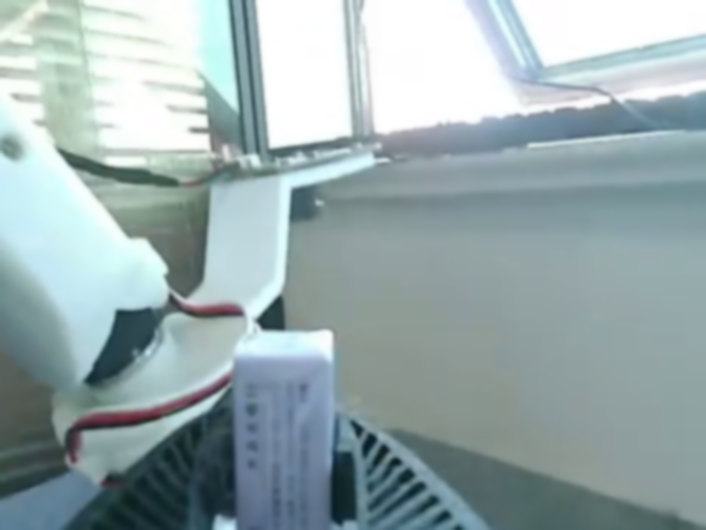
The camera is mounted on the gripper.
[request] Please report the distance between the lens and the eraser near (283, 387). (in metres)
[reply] ~0.110 meters
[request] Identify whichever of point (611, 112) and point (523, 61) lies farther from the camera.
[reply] point (523, 61)
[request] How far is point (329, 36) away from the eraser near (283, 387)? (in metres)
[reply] ~0.908 meters
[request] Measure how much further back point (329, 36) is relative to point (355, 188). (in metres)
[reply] ~0.244 meters
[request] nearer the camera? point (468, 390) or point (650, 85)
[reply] point (468, 390)
